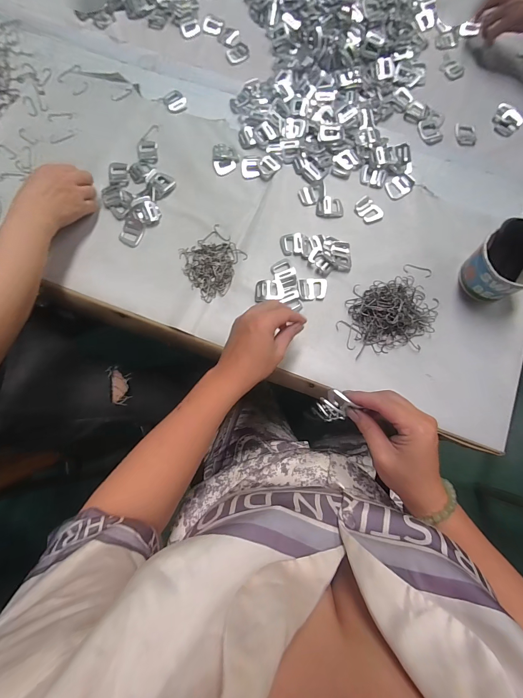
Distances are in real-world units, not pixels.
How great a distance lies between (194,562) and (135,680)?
52 millimetres

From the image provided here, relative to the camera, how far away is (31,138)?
576 millimetres

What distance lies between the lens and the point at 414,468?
27.3cm

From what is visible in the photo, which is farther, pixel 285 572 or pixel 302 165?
pixel 302 165

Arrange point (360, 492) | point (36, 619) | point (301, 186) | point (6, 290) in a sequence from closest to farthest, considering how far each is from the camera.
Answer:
point (36, 619)
point (360, 492)
point (6, 290)
point (301, 186)

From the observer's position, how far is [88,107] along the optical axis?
1.920ft

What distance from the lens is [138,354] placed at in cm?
64.7

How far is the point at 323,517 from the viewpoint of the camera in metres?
0.241

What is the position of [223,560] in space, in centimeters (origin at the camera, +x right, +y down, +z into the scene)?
(-2.3, 13.3, 19.5)

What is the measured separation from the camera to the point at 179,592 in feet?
0.583

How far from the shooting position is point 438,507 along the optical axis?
0.276 metres

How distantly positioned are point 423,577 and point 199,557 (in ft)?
0.510

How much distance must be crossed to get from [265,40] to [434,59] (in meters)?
0.330

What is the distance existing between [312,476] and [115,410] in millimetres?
443

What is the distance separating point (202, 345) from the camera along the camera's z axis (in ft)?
1.545

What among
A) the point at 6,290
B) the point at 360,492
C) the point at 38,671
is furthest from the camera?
the point at 6,290

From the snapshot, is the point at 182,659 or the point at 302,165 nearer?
the point at 182,659

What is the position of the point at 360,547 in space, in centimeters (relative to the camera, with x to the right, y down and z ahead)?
(7.2, 14.4, 21.8)

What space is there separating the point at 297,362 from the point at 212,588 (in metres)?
0.310

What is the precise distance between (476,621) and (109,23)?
1.030 metres

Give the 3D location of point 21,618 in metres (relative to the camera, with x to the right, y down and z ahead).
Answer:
(-0.138, 0.157, 0.189)

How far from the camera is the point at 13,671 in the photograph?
0.151m

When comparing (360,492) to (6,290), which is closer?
(360,492)
